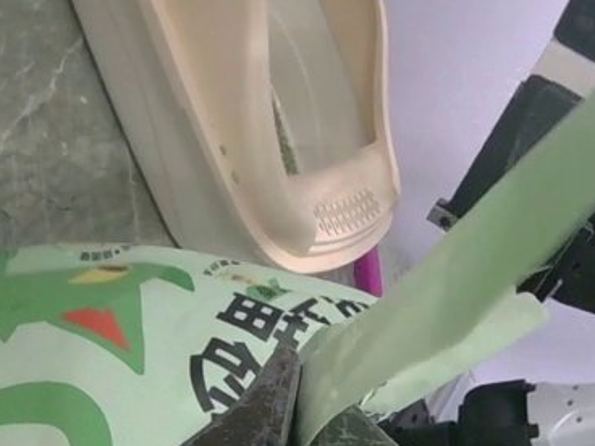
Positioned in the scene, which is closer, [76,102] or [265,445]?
[265,445]

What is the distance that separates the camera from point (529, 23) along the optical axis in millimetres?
814

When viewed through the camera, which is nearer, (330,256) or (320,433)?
(320,433)

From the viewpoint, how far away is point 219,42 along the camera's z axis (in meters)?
0.445

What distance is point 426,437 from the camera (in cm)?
66.1

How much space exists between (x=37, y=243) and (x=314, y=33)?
37.8 cm

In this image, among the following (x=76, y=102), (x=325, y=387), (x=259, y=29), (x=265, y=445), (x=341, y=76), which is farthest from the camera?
(x=341, y=76)

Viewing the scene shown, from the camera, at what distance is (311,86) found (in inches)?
27.70

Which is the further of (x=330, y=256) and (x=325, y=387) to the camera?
(x=330, y=256)

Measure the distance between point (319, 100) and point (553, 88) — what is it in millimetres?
389

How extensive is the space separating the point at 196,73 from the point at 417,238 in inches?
21.20

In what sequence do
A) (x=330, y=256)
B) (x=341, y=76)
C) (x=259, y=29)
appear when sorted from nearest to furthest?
(x=259, y=29) → (x=330, y=256) → (x=341, y=76)

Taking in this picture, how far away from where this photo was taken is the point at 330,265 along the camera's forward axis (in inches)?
20.62

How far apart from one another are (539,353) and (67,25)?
694mm

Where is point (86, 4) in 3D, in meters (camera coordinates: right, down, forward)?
(-0.141, -0.147, 0.491)

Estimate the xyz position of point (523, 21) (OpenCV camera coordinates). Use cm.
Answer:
(26.4, -23.4, 81.8)

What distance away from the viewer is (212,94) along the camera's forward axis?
0.450 meters

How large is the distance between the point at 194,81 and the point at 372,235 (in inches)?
8.62

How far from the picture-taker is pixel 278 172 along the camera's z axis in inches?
18.21

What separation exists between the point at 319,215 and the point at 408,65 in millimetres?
432

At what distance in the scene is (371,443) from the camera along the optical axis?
89mm

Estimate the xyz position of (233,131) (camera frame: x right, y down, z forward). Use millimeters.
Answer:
(-40, -57, 451)

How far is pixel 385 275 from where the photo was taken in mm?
823
